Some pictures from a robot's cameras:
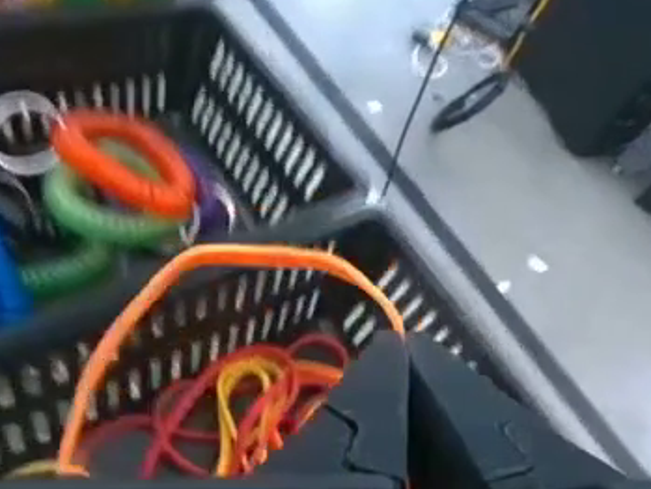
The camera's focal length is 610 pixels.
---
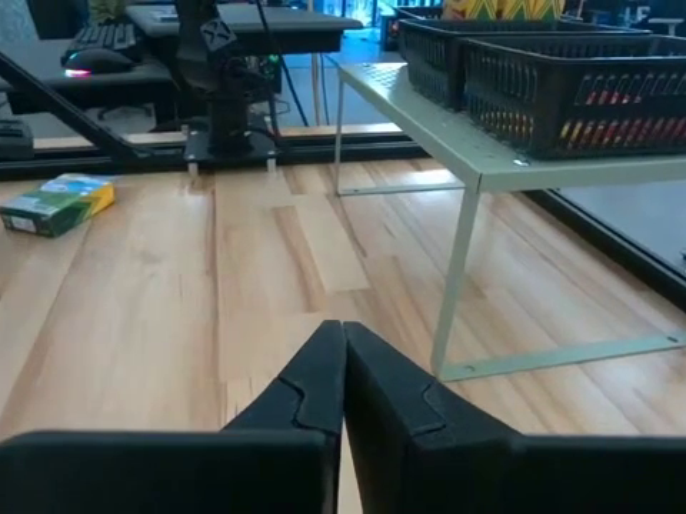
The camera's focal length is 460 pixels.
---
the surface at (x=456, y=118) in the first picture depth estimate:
2.047 m
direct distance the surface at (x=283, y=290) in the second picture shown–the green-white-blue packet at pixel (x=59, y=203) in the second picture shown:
0.273 m
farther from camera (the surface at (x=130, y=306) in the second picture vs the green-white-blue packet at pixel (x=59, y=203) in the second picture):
the green-white-blue packet at pixel (x=59, y=203) in the second picture
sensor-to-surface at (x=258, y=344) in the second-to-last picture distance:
0.220 m
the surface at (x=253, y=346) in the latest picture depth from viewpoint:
0.344 m
